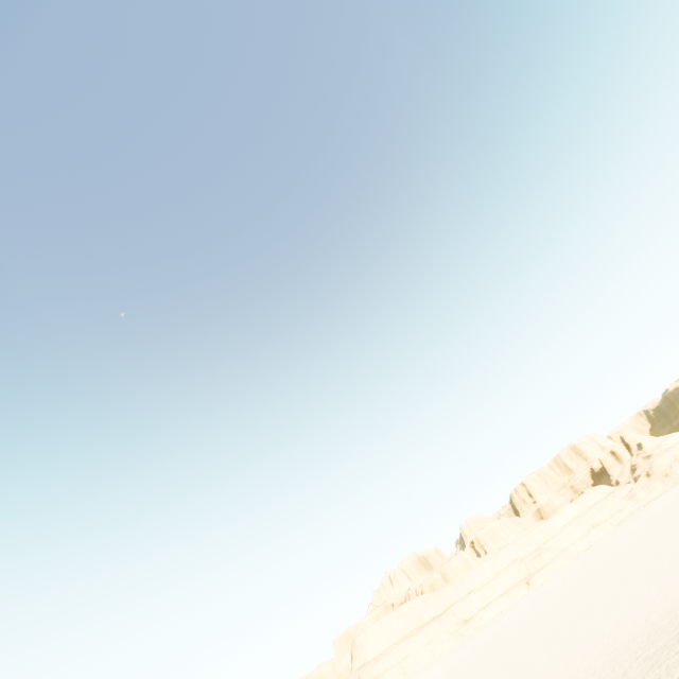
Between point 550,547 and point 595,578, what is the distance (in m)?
43.1

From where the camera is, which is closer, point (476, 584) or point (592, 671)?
point (592, 671)

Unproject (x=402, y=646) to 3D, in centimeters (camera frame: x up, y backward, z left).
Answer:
(-5521, -6103, -1135)

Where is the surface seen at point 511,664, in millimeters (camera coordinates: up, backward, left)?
(-24873, -25969, -13187)

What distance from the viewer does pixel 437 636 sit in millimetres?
61406

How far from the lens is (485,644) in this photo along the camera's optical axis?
4400 centimetres

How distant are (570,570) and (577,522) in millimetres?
24090

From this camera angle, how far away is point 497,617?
58219mm

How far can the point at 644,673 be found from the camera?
12438 millimetres

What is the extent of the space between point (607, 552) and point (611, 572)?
808 inches

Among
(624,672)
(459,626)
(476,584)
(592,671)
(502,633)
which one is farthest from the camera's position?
(476,584)

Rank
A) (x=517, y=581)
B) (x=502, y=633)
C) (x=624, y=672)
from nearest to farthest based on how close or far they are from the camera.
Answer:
(x=624, y=672)
(x=502, y=633)
(x=517, y=581)

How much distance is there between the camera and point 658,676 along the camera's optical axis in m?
11.7

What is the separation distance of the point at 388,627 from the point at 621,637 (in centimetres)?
6460

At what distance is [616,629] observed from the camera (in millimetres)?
18250

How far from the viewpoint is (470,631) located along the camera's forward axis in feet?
200

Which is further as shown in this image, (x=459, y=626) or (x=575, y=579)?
(x=459, y=626)

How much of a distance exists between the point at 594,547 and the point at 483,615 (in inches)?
949

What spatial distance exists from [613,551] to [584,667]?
131ft

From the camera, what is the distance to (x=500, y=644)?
3709 centimetres

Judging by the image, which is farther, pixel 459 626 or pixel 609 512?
pixel 609 512

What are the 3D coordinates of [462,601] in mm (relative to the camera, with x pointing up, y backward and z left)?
(-52863, -68625, -24769)

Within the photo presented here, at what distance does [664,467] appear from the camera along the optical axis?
73.8 metres
